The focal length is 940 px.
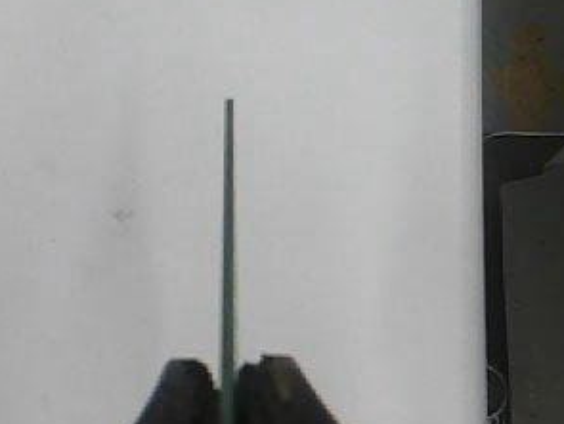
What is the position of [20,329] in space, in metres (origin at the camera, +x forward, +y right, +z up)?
(0.276, -0.078, -0.035)

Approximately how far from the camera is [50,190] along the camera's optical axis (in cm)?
28.6

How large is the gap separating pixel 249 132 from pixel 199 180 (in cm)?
2.2

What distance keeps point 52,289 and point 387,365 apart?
103mm

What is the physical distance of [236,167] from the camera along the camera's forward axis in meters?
0.291

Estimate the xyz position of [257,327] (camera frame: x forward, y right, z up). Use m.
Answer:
(0.281, -0.007, -0.035)

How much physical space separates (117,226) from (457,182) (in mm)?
106

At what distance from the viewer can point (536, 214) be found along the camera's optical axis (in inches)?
33.06

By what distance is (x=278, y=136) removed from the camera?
0.964 ft

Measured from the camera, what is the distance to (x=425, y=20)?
30.6 cm

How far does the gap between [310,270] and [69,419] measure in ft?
0.275

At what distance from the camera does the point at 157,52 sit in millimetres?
298

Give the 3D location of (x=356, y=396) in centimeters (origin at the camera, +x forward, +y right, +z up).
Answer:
(27.8, 2.2, -5.4)

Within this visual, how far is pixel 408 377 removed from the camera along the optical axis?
28.0 centimetres

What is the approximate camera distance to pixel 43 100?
292 mm

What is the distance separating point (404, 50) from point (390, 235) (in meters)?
0.061

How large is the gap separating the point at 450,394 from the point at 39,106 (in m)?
0.153

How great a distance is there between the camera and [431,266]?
0.288 m
